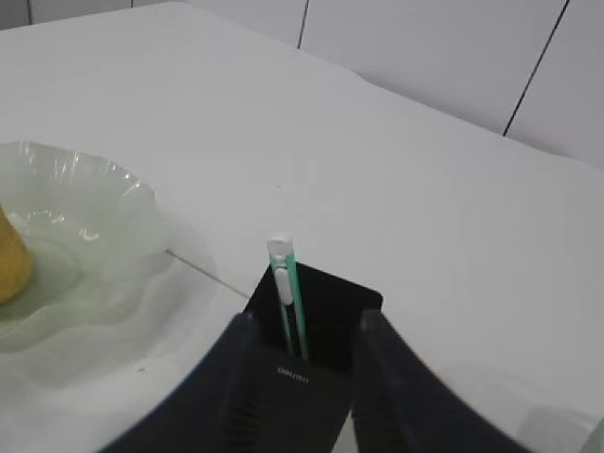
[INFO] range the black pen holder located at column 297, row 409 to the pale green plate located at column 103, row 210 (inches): 10.3
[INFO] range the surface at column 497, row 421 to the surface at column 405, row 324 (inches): 4.1
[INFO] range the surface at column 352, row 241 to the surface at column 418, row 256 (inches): 2.7
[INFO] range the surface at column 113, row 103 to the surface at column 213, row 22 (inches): 16.5
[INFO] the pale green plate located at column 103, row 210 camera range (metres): 0.467
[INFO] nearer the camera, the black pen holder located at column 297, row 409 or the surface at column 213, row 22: black pen holder located at column 297, row 409
